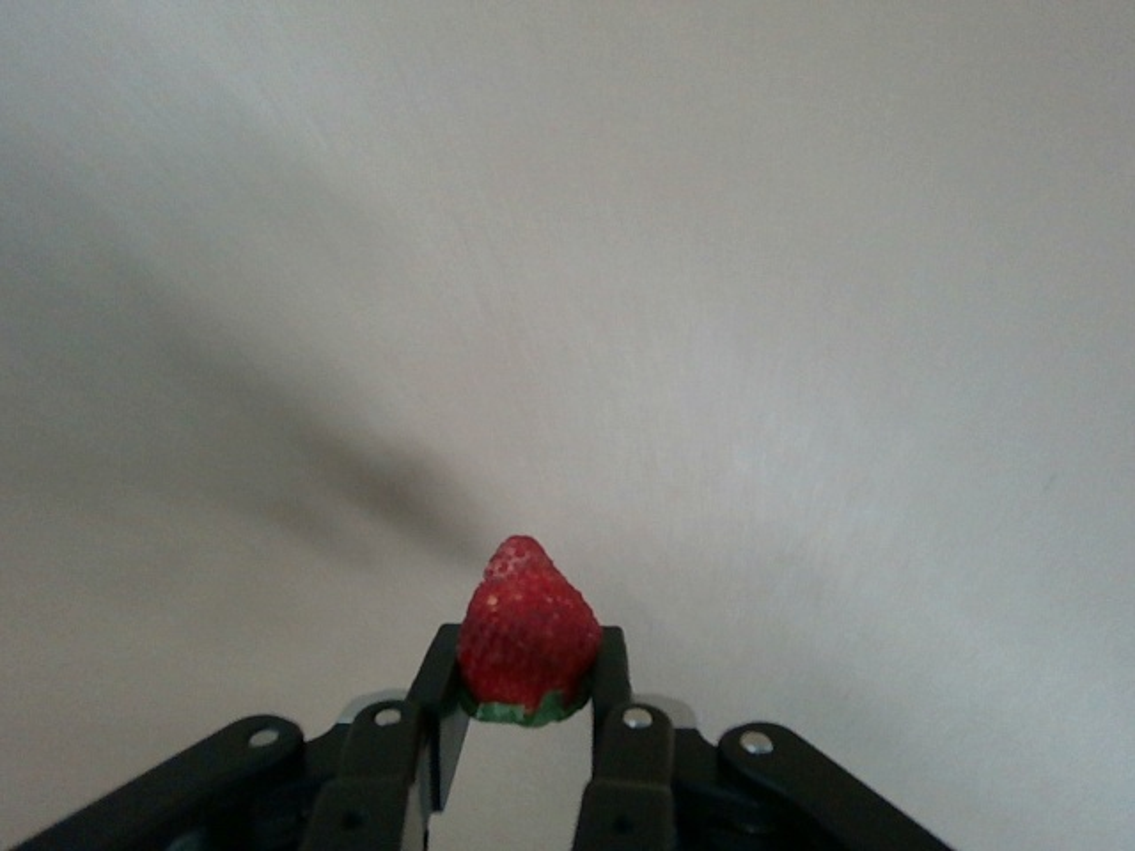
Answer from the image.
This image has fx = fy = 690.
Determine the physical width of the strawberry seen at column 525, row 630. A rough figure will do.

0.03 m

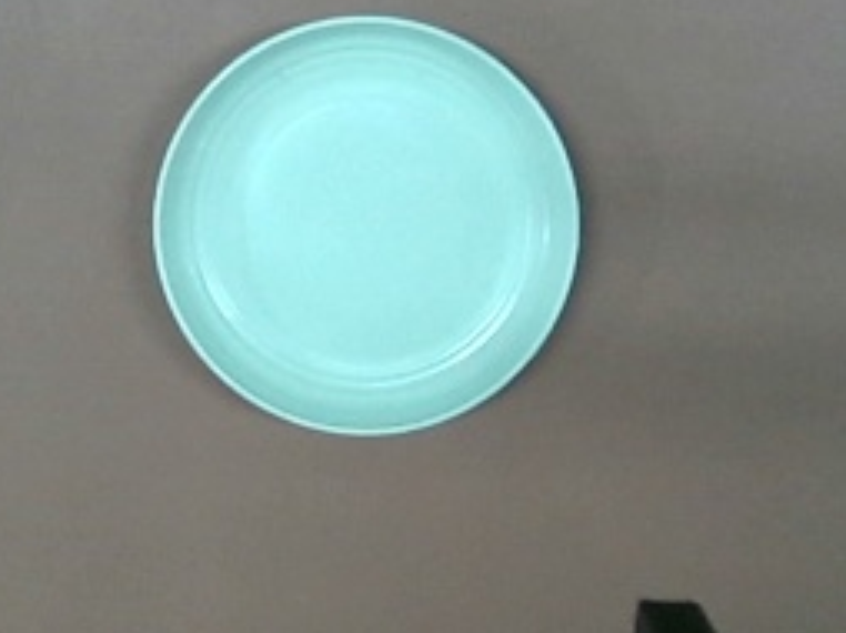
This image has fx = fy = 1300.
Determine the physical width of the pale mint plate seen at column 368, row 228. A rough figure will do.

0.20 m

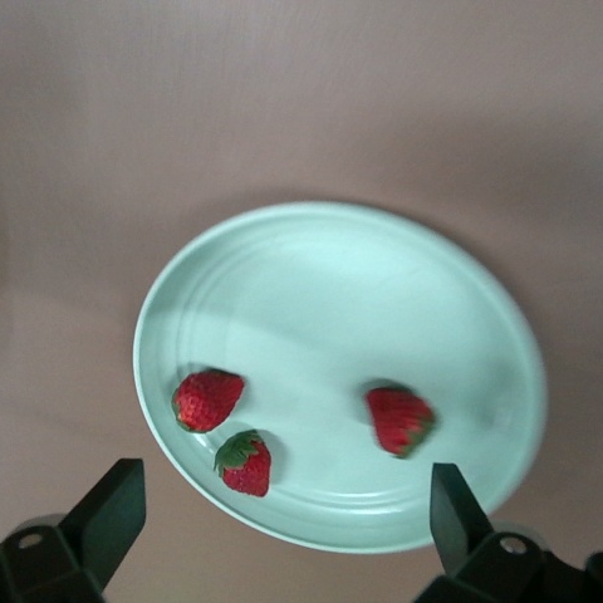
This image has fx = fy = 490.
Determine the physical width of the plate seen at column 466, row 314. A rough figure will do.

0.20 m

